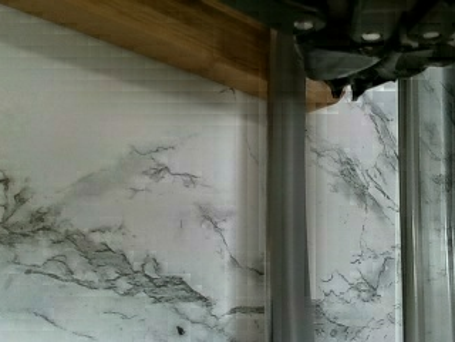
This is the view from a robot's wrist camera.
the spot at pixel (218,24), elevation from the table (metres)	0.020
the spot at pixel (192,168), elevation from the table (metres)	0.000
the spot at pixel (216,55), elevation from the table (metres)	0.019
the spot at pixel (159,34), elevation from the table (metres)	0.020
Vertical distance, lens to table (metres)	0.178
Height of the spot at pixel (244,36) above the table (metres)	0.020
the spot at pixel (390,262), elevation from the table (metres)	0.000
